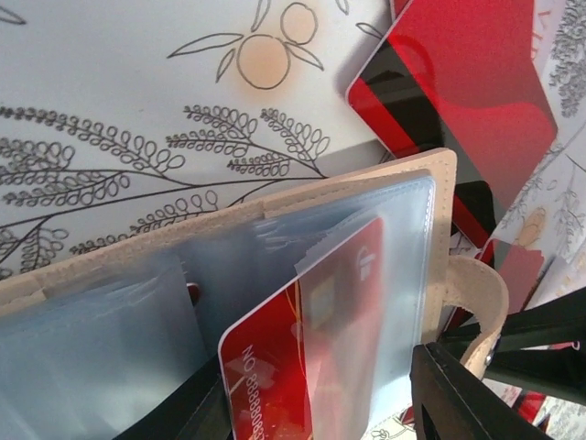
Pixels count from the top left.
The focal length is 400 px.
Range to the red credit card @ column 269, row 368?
8.2 cm
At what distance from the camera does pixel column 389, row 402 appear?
13.4 cm
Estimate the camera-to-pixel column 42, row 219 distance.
7.2 cm
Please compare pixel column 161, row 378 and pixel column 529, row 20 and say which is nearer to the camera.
Pixel column 161, row 378
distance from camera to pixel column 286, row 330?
8.2 cm
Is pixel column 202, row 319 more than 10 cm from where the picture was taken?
No
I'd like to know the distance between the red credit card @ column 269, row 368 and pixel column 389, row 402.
7.3 cm
